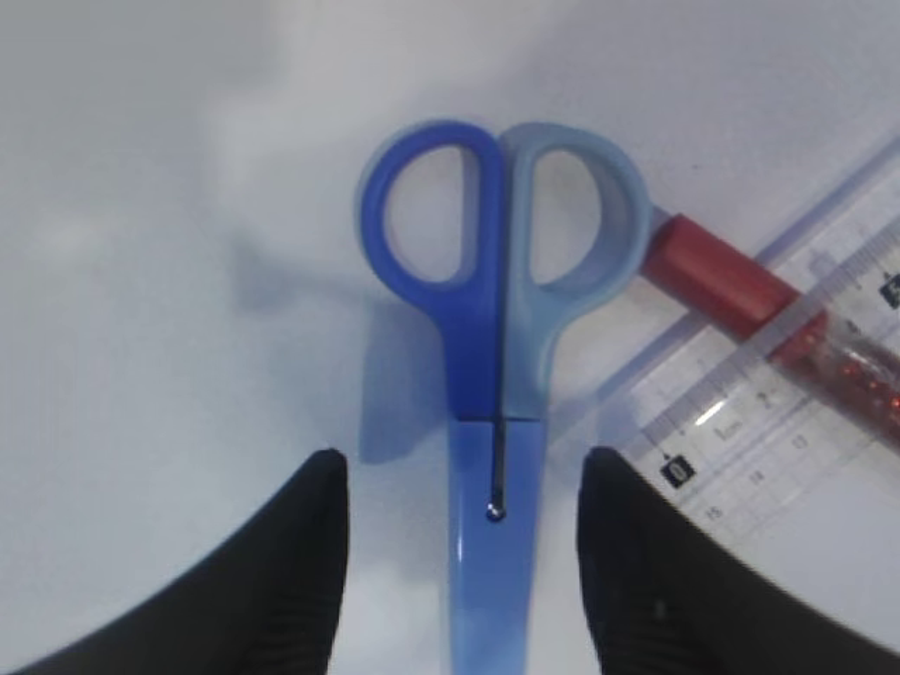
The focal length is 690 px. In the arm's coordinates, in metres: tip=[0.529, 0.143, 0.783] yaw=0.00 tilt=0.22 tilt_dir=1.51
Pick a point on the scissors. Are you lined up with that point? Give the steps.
Scissors: at (495, 423)
Going straight down, the gripper lands at: (462, 480)
Offset right in the image: about 0.006 m
Offset up in the image: about 0.010 m
Image right, in the arm's axes = (cos(yaw), sin(yaw)) = (cos(0.00), sin(0.00)) = (1.000, 0.000)
Image up, in the arm's axes = (-sin(yaw), cos(yaw)) = (0.000, 1.000)
Move = offset right * image right + offset up * image up = 0.006 * (1.000, 0.000) + 0.010 * (0.000, 1.000) = (0.006, 0.010) m
New position = tip + move = (0.529, 0.143) + (0.006, 0.010) = (0.535, 0.153) m
Distance to move = sqrt(0.006^2 + 0.010^2) = 0.012 m
Lined up (within 0.02 m)? 0.012 < 0.02, so yes
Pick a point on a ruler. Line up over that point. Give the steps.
Ruler: at (788, 408)
Going straight down, the gripper lands at: (462, 480)
Offset right in the image: about 0.061 m
Offset up in the image: about 0.013 m
Image right, in the arm's axes = (cos(yaw), sin(yaw)) = (cos(0.00), sin(0.00)) = (1.000, 0.000)
Image up, in the arm's axes = (-sin(yaw), cos(yaw)) = (0.000, 1.000)
Move = offset right * image right + offset up * image up = 0.061 * (1.000, 0.000) + 0.013 * (0.000, 1.000) = (0.061, 0.013) m
New position = tip + move = (0.529, 0.143) + (0.061, 0.013) = (0.590, 0.156) m
Distance to move = sqrt(0.061^2 + 0.013^2) = 0.062 m
Lined up to begin with (within 0.02 m)? 0.062 >= 0.02, so no
